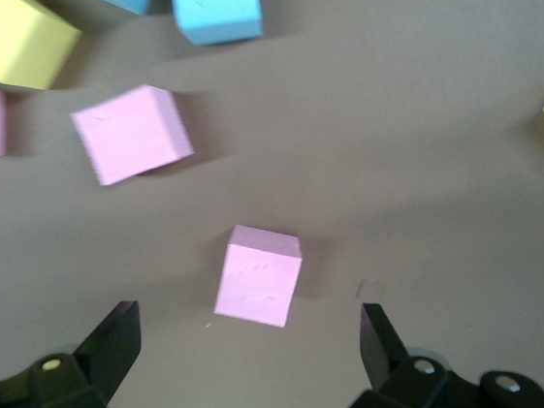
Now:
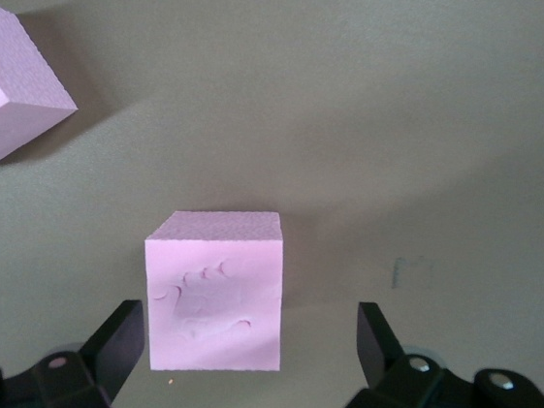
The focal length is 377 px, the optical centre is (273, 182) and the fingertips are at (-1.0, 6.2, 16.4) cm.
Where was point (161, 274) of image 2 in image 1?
[233, 263]
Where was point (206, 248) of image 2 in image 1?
[259, 254]
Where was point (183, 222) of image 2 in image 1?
[245, 234]
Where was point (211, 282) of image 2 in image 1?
[259, 273]
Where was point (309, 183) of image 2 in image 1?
[318, 223]
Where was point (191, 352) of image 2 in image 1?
[239, 307]
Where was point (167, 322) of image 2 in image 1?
[230, 289]
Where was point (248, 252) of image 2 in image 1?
[282, 261]
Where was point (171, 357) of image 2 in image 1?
[227, 308]
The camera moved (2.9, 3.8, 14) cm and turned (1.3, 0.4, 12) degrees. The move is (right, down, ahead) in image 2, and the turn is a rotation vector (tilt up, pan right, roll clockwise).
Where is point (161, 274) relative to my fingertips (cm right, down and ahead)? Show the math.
Same point in image 1: (233, 263)
Lens distortion: small
Corrected for the turn = (233, 263) rotated by (-1.3, -0.4, -12) degrees = (249, 279)
Parallax in x = 249 - 161 = 88 px
Pixels from centre = 249 - 273 = -24 px
Depth = (focal length · move right - pixels from centre · move ahead) / parallax = (377 · 2.9 - (-24) · 14) / 88 = (1093.3 - (-336)) / 88 = 1429.3 / 88 = 16.2 cm
Right of the camera = (x - centre x) · depth / focal length = (161 - 273) · 16.2 / 377 = -4.8 cm
Down from the camera = (y - centre y) · depth / focal length = (274 - 182) · 16.2 / 377 = 4.0 cm
Offset = (right, down, depth) - fingertips = (-4.8, 4.0, 16.2) - (-1.0, 6.2, 16.4) = (-3.8, -2.2, -0.2) cm
Between the fingers? no
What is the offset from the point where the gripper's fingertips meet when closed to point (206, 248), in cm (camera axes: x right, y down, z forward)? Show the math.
Same point in image 1: (259, 254)
Lens distortion: small
Corrected for the turn = (259, 254) rotated by (-1.3, -0.4, -12) degrees = (273, 264)
Parallax in x = 273 - 206 = 67 px
Pixels from centre = 273 - 273 = 0 px
Depth = (focal length · move right - pixels from centre · move ahead) / parallax = (377 · 2.9 - 0 · 14) / 67 = (1093.3 - 0) / 67 = 1093.3 / 67 = 16.3 cm
Right of the camera = (x - centre x) · depth / focal length = (206 - 273) · 16.3 / 377 = -2.9 cm
Down from the camera = (y - centre y) · depth / focal length = (248 - 182) · 16.3 / 377 = 2.9 cm
Offset = (right, down, depth) - fingertips = (-2.9, 2.9, 16.3) - (-1.0, 6.2, 16.4) = (-1.9, -3.3, -0.1) cm
Between the fingers? no
